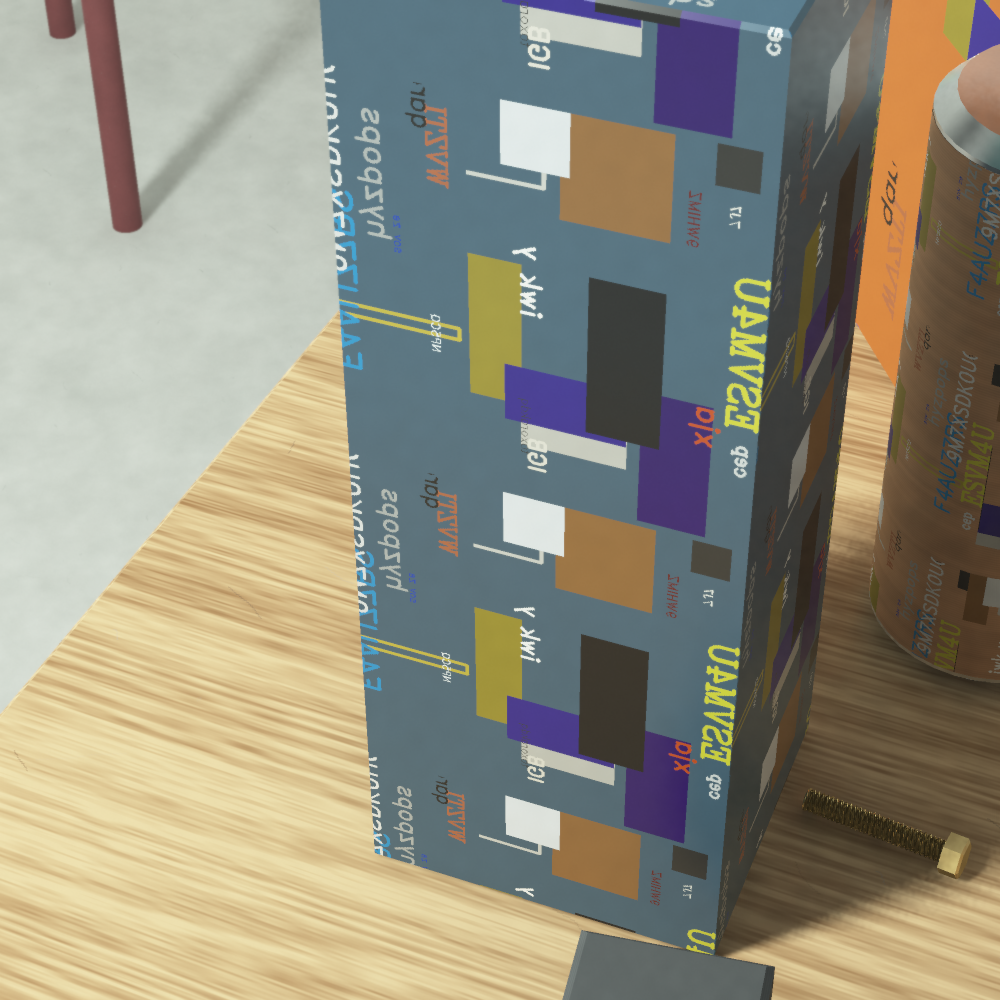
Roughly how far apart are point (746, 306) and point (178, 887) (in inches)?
7.34

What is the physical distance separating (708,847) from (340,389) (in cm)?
20.0

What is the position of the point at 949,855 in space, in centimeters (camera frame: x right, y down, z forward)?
(8.9, 7.1, 45.4)

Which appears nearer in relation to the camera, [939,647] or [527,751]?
[527,751]

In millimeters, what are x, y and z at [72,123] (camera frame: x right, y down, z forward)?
(-423, -372, 2259)

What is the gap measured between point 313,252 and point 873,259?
1.536 m

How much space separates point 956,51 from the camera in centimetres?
50.8

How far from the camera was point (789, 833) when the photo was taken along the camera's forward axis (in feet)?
1.535

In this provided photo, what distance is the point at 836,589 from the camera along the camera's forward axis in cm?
52.4

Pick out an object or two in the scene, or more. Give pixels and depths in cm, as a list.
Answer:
- bolt (893, 832): 46.1 cm

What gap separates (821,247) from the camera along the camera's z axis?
37.1cm

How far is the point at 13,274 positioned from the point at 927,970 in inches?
68.01

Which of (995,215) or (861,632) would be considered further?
(861,632)

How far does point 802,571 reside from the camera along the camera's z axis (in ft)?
1.417

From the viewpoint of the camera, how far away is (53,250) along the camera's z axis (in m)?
2.090

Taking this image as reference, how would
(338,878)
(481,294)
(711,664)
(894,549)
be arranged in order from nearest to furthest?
(481,294) → (711,664) → (338,878) → (894,549)

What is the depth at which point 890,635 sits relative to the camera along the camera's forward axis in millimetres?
505

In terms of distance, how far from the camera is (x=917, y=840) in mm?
459
